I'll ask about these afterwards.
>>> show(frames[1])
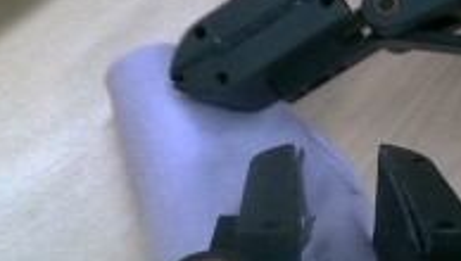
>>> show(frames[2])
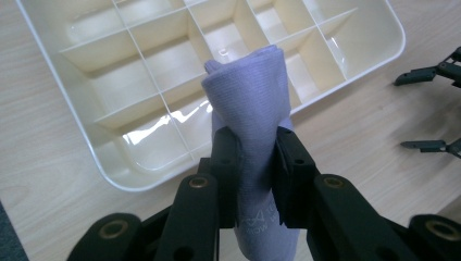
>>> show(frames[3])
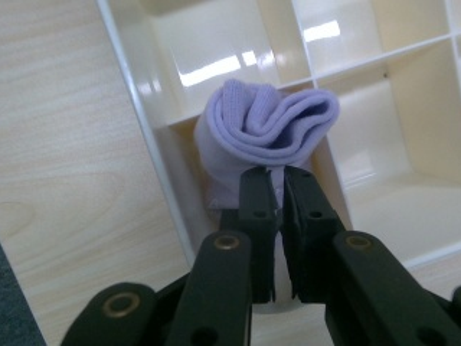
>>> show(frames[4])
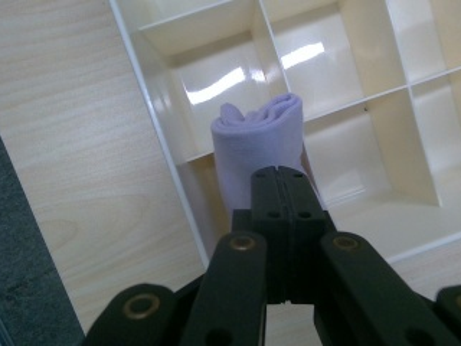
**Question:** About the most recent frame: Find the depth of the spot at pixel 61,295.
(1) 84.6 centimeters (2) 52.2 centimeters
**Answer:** 1

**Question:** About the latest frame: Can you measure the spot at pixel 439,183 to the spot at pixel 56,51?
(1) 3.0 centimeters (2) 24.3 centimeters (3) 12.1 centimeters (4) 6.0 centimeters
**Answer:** 2

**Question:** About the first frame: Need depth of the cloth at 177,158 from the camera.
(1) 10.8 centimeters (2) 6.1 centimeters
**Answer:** 1

